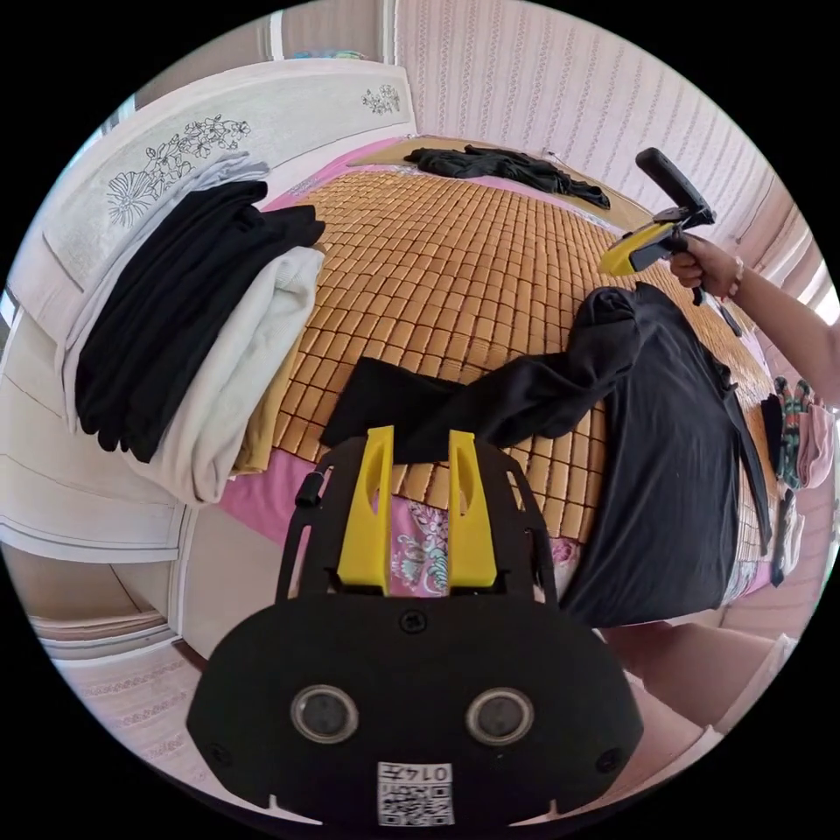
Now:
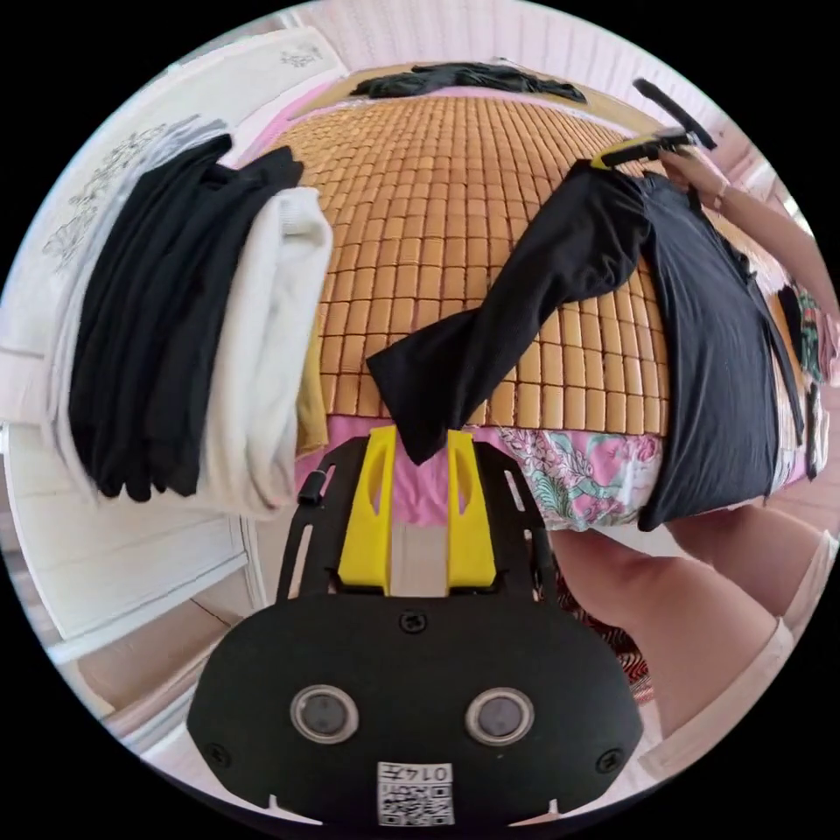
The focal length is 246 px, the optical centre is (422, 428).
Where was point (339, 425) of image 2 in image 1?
[280, 458]
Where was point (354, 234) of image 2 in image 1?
[347, 300]
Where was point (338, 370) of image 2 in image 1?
[293, 412]
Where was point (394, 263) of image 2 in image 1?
[367, 336]
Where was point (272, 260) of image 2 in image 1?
[261, 308]
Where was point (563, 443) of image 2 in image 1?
hidden
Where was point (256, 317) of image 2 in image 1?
[236, 350]
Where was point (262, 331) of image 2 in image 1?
[236, 362]
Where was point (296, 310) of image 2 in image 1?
[268, 354]
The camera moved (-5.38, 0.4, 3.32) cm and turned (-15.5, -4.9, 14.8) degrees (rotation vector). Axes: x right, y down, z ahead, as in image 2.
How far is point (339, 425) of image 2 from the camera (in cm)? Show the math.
In image 1: (280, 458)
Lens distortion: too large to triangulate
Depth ≈ 23.9 cm
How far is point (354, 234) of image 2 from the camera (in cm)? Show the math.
In image 1: (347, 300)
Lens distortion: too large to triangulate
Depth ≈ 24.2 cm
